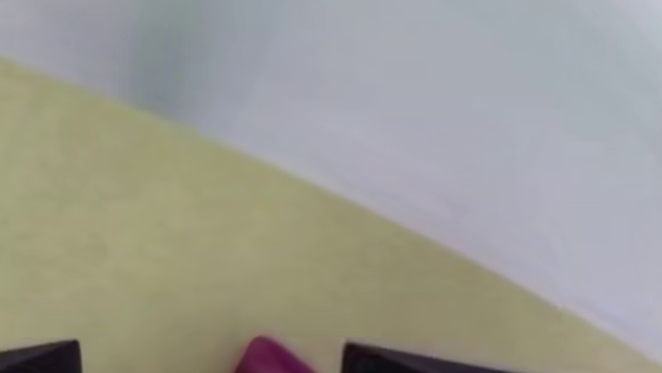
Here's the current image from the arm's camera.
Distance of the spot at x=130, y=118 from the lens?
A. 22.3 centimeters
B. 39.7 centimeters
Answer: A. 22.3 centimeters
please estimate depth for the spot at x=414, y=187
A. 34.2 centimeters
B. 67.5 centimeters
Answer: A. 34.2 centimeters
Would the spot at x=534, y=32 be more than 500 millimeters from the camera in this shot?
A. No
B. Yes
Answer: A. No
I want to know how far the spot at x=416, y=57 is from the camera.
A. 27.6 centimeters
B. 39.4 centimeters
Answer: A. 27.6 centimeters
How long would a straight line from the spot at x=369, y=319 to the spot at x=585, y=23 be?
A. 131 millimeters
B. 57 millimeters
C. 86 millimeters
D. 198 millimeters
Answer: D. 198 millimeters
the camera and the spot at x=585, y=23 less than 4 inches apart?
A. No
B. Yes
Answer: A. No
